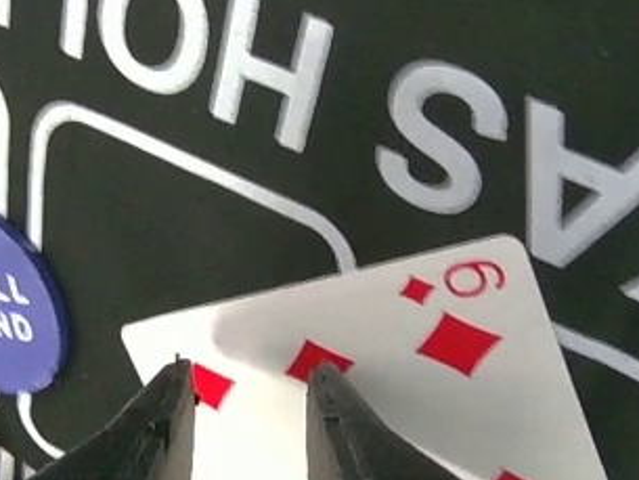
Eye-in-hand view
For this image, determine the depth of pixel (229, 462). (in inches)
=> That's 6.8 in.
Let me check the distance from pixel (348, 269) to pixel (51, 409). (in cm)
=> They're about 9.4 cm apart.
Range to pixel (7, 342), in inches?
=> Around 7.2 in.
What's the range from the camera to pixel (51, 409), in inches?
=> Pixel (51, 409) sits about 7.6 in away.
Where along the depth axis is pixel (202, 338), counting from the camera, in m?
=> Maybe 0.162 m.
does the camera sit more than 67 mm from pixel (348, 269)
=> yes
